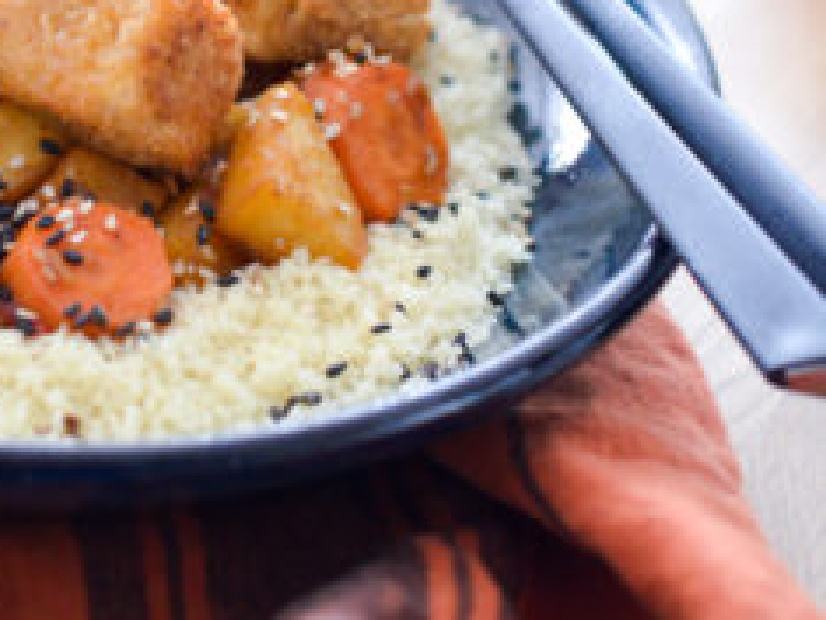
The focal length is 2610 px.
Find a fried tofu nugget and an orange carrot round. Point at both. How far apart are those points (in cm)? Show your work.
Fried tofu nugget: pixel (113, 47), depth ≈ 39.0 cm
Orange carrot round: pixel (89, 267), depth ≈ 36.9 cm
Gap across the image ≈ 3.1 cm
Depth gap = 39.0 − 36.9 = 2.1 cm
Distance = √(gap across the image² + depth gap²) = √(3.1² + 2.1²) = 3.7 cm
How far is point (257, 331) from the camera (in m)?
0.370
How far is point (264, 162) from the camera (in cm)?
39.0
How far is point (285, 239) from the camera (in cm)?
38.6
